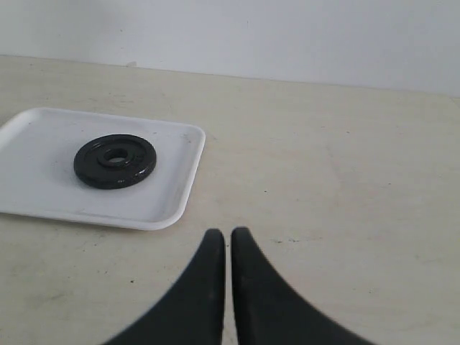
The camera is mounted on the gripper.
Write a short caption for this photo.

A tabletop scene viewed from a gripper's camera, with a few items at the left and open space at the right.

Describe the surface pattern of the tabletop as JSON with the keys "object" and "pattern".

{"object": "tabletop", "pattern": "pale wood grain"}

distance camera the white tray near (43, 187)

Approximately 38.6 centimeters.

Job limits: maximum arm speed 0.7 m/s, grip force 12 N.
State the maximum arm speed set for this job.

The maximum arm speed is 0.7 m/s.

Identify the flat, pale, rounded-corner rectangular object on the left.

It is a white tray.

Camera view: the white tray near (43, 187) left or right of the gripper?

Left.

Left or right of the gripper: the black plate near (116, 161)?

Left.

